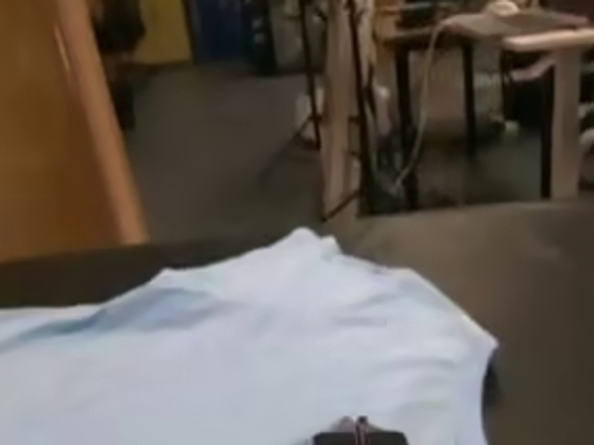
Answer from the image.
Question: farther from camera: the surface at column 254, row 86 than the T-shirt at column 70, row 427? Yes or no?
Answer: Yes

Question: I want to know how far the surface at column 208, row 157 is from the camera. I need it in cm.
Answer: 408.9 centimeters

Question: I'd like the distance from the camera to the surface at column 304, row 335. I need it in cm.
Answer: 47.9 centimeters

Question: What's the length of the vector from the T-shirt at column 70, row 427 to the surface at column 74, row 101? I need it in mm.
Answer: 1738 millimeters

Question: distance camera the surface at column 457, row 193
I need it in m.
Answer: 2.990 meters

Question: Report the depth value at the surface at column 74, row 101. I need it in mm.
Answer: 2020 millimeters

